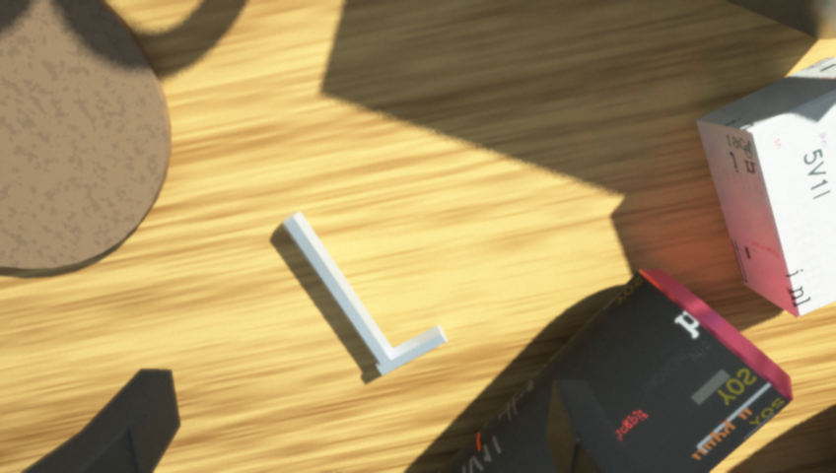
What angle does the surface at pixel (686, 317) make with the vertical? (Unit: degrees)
About 34 degrees
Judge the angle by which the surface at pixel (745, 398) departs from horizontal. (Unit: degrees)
About 3 degrees
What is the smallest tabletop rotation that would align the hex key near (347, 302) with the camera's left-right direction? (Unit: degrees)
About 61 degrees
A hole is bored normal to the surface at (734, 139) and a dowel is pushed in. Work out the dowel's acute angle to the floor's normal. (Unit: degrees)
About 90 degrees
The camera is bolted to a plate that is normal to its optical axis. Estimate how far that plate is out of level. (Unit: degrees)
About 19 degrees
